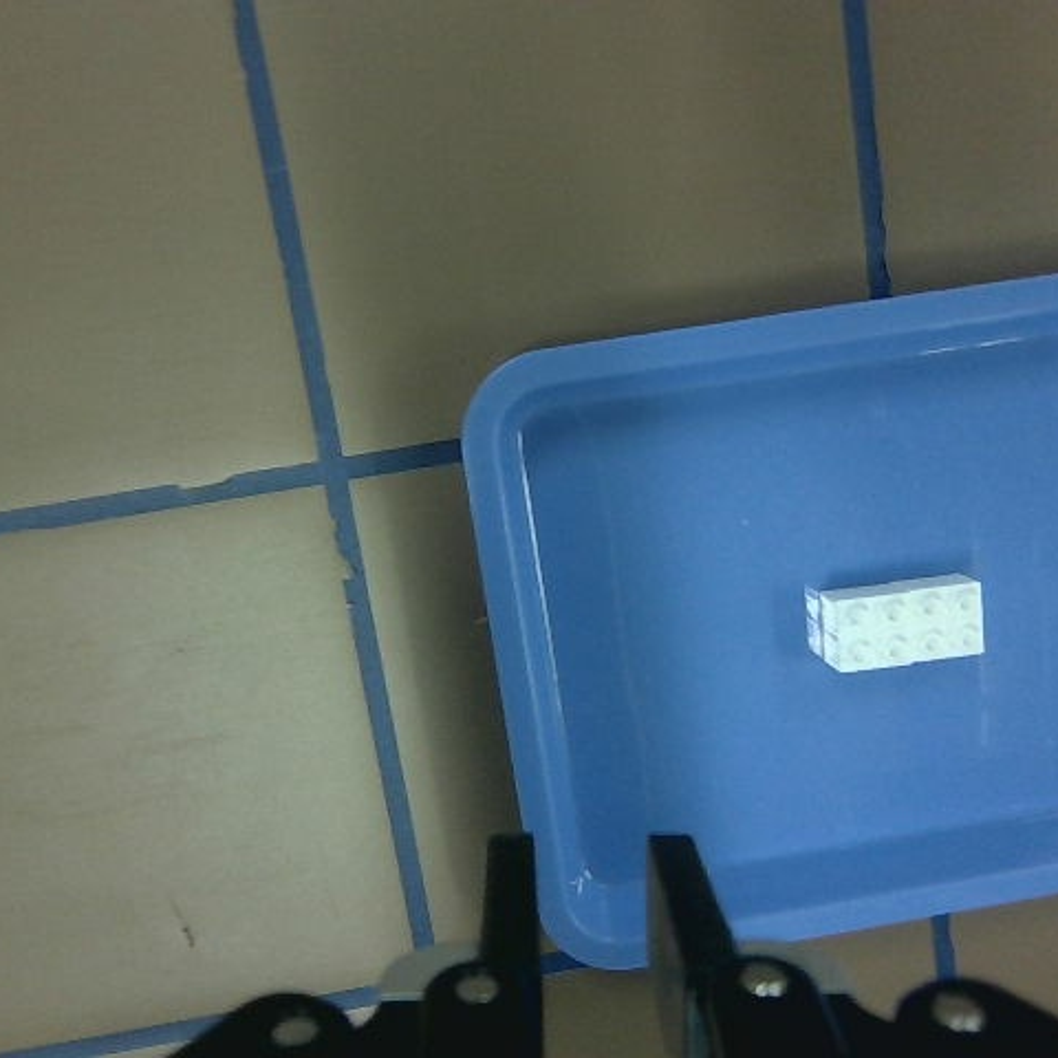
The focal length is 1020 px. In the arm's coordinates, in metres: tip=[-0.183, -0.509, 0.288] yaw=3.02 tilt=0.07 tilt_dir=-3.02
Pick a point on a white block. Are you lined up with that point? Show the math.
White block: pixel (904, 622)
Where the gripper would land: (503, 617)
Offset right in the image ≈ 0.172 m
Offset up in the image ≈ -0.011 m
Image right, in the arm's axes = (cos(yaw), sin(yaw)) = (cos(3.02), sin(3.02)) = (-0.993, 0.121)
Image up, in the arm's axes = (-sin(yaw), cos(yaw)) = (-0.121, -0.993)
Move = offset right × image right + offset up × image up = 0.172 × (-0.993, 0.121) + (-0.011) × (-0.121, -0.993) = (-0.169, 0.032) m
New position = tip + move = (-0.183, -0.509) + (-0.169, 0.032) = (-0.352, -0.477) m
Distance to move = √((-0.169)² + 0.032²) = 0.172 m
Lined up (within 0.02 m)? 0.172 ≥ 0.02, so no
